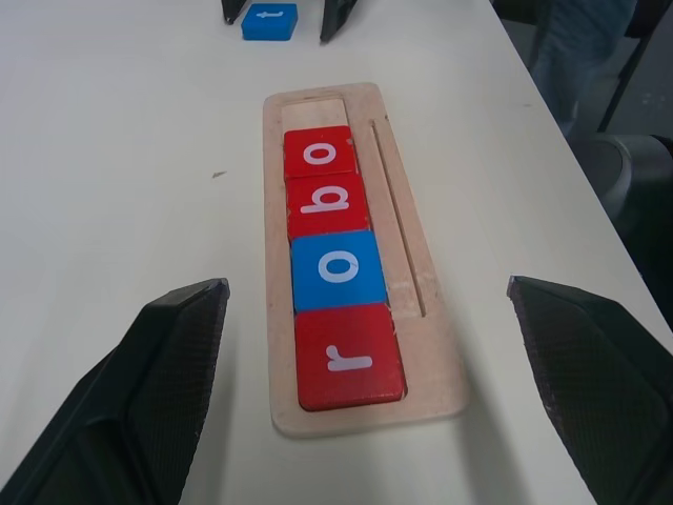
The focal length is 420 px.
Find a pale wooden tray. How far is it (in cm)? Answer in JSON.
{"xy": [431, 360], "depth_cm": 12.0}
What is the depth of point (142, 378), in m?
0.063
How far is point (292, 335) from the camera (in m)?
0.127
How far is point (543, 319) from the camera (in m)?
0.088
